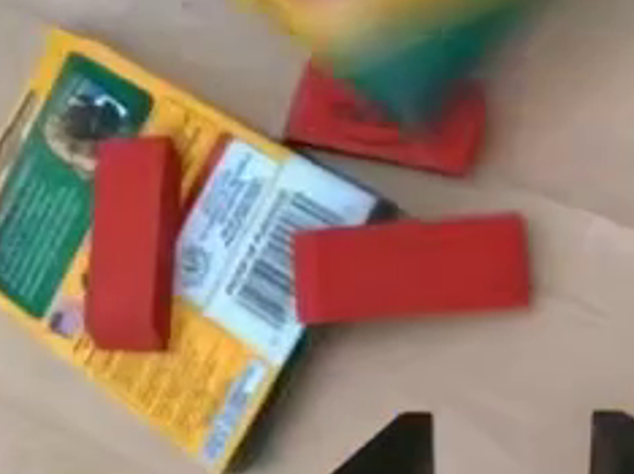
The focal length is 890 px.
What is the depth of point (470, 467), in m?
0.188
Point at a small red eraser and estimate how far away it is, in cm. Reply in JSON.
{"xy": [391, 269], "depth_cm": 18.5}
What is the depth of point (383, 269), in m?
0.186
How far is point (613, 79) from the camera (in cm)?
18.7
